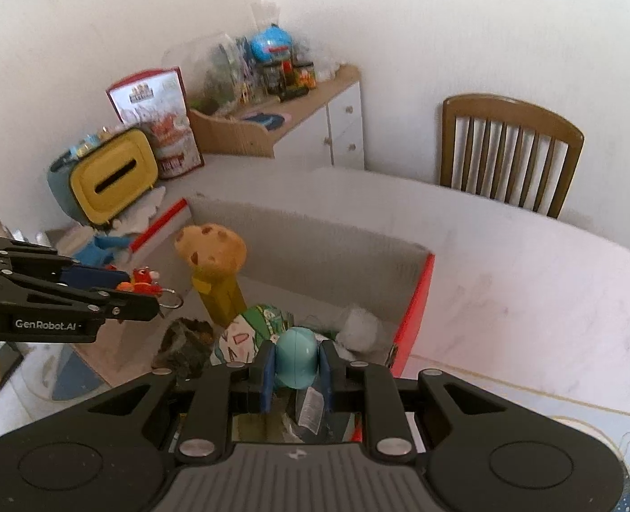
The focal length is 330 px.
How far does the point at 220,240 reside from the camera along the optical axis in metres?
0.284

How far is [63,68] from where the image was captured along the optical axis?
1.564 feet

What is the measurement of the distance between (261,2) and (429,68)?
24.90 inches

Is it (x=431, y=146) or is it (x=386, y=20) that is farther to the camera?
(x=431, y=146)

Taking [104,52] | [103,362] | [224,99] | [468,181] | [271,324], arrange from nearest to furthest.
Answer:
[271,324] < [103,362] < [104,52] < [224,99] < [468,181]

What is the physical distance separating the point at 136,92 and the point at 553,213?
116.3 cm

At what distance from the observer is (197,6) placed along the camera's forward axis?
731mm

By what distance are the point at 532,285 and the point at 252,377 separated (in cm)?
38.7

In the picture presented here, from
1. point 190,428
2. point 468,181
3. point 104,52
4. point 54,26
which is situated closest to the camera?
point 190,428

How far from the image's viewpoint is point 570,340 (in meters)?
0.289

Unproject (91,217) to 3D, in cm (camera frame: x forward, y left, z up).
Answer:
(49.1, 38.7, 7.2)

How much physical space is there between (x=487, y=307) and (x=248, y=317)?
0.262 metres

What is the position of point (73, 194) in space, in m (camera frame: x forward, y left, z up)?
(0.452, 0.401, 0.108)

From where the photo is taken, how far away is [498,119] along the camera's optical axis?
32.48 inches

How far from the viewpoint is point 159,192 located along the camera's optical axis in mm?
600

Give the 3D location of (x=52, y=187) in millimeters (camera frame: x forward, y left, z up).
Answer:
(489, 496, 137)

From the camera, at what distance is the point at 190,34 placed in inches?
29.55

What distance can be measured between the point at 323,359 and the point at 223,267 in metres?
0.194

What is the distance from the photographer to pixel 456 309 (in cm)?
34.6

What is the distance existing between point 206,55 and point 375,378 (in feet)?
3.063

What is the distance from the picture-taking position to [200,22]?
0.765 m

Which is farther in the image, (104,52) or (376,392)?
(104,52)

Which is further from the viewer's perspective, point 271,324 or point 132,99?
point 132,99
